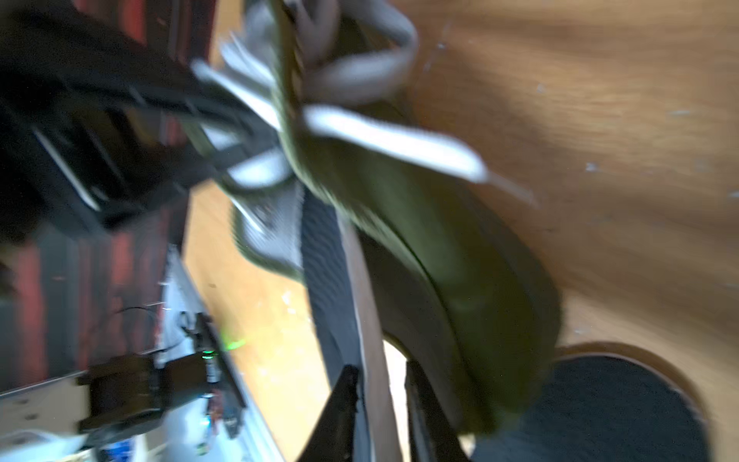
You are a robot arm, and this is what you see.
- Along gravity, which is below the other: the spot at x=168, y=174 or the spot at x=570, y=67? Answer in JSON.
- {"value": "spot at x=570, y=67"}
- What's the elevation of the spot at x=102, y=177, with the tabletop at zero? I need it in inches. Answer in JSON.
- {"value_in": 6.0}
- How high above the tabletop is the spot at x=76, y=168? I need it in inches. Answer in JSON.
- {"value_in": 6.2}
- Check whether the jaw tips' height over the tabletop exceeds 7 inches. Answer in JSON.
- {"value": false}
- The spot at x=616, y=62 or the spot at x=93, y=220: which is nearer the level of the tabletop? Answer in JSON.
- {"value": "spot at x=616, y=62"}
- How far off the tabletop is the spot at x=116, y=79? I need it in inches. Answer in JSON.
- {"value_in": 5.9}
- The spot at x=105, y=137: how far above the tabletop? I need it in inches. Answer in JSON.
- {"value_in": 6.0}
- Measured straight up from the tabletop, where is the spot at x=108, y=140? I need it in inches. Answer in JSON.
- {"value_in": 5.9}
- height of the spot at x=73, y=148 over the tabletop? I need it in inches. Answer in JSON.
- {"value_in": 6.3}
